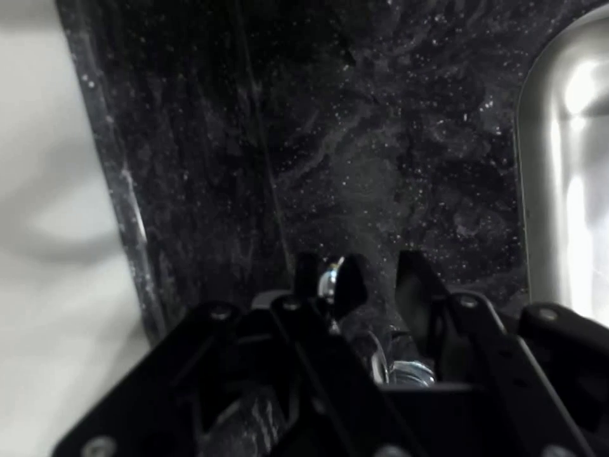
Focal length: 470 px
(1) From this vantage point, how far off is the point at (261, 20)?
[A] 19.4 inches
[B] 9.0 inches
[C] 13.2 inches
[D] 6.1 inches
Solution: B
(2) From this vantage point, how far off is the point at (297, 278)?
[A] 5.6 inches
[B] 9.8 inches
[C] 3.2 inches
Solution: A
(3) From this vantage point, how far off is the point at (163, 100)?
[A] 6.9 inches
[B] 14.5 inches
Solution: A
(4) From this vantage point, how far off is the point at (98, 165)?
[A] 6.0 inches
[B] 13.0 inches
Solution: A
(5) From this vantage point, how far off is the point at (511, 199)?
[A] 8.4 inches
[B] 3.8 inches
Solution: A
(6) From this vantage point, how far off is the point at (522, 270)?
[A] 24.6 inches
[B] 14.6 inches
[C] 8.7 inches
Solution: C
